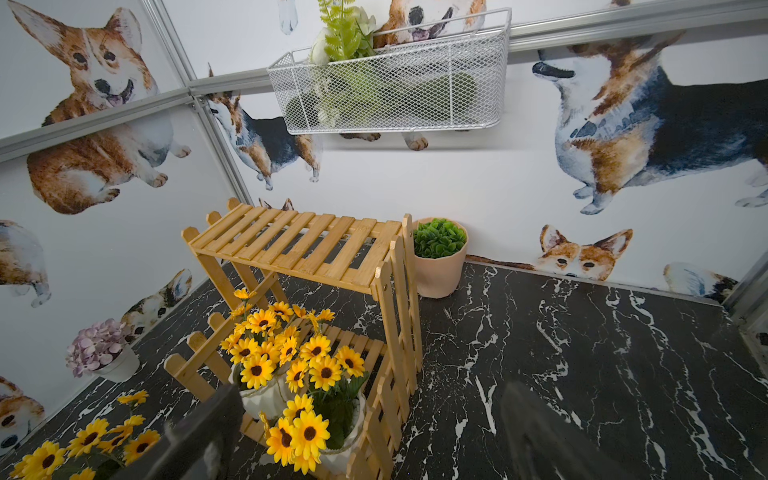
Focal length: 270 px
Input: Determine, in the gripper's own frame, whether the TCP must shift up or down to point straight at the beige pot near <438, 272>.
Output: You'd move down.
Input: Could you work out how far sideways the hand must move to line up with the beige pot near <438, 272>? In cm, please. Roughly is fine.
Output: Maybe 12 cm right.
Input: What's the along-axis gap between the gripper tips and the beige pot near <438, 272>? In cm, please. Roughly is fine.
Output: Approx. 38 cm.
